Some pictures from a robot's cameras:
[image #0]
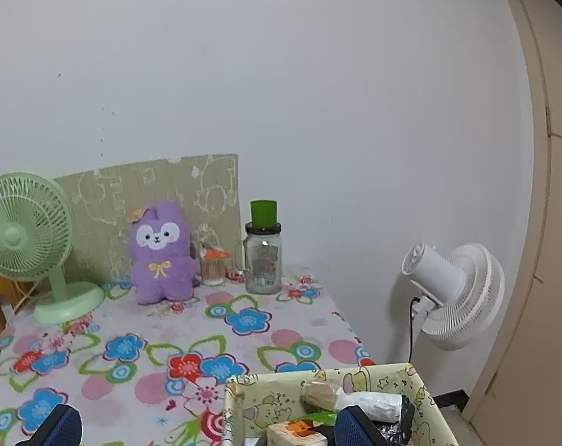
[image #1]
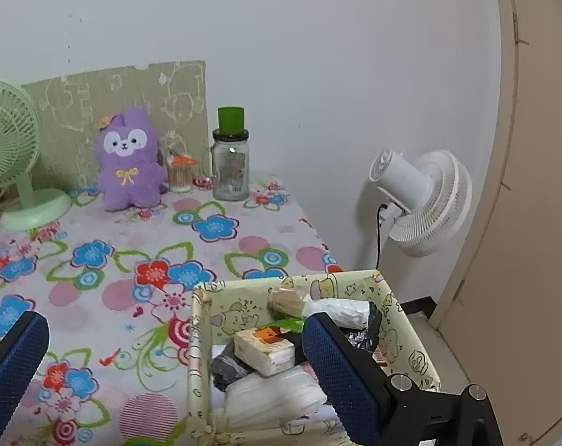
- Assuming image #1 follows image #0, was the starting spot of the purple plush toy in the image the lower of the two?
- yes
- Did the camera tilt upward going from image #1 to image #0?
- yes
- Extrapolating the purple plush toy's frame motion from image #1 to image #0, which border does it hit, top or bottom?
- bottom
